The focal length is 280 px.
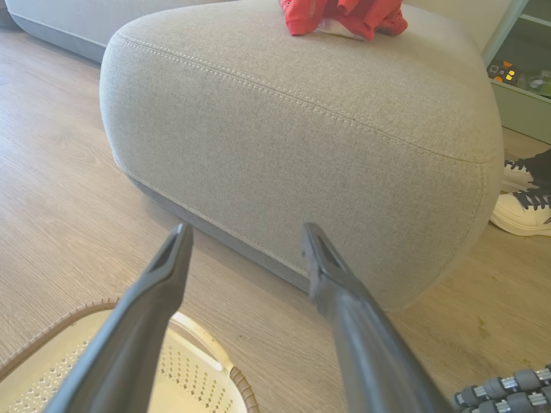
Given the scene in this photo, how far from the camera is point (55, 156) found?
2.122ft

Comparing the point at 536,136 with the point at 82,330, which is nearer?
the point at 82,330

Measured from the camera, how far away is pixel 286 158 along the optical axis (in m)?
0.316

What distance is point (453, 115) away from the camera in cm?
29.7

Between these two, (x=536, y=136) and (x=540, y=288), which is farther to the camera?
(x=536, y=136)

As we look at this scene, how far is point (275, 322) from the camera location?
18.53 inches

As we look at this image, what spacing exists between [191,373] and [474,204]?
0.354 meters

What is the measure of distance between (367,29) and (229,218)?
0.316m

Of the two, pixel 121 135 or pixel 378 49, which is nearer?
pixel 378 49

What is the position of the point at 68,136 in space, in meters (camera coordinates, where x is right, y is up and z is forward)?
(-0.558, 0.188, 0.706)

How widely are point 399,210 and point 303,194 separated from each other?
0.330 feet

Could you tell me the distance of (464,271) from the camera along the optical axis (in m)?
0.647

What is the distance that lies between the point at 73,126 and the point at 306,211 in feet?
2.516

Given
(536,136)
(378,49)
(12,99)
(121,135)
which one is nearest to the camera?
(378,49)

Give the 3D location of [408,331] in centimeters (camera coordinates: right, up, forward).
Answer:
(23.0, -21.8, 50.6)

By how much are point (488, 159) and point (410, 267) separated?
0.453 ft

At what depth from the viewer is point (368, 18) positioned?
35.6cm

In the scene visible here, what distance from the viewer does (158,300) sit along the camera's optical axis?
76mm

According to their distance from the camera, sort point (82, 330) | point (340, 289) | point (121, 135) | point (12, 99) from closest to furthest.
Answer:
1. point (340, 289)
2. point (82, 330)
3. point (121, 135)
4. point (12, 99)

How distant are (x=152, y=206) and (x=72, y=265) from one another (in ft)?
0.619

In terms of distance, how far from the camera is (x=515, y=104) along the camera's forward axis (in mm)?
1286

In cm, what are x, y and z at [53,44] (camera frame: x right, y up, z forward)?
(-89.1, 65.2, 101.8)

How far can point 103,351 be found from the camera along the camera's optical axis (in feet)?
0.191
